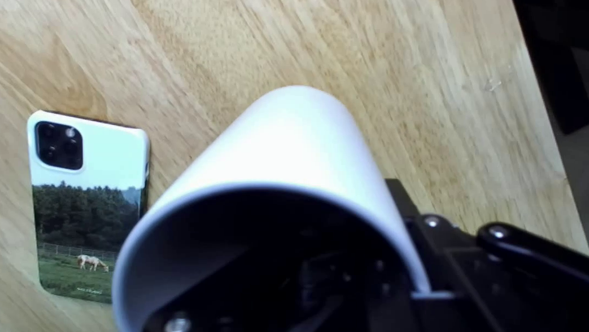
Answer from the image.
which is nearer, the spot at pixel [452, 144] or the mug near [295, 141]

The mug near [295, 141]

